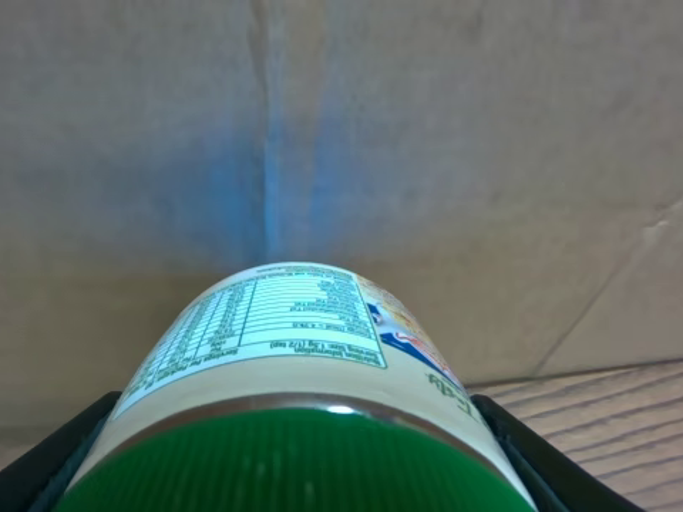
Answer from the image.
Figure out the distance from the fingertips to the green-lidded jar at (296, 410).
Close to 39mm.
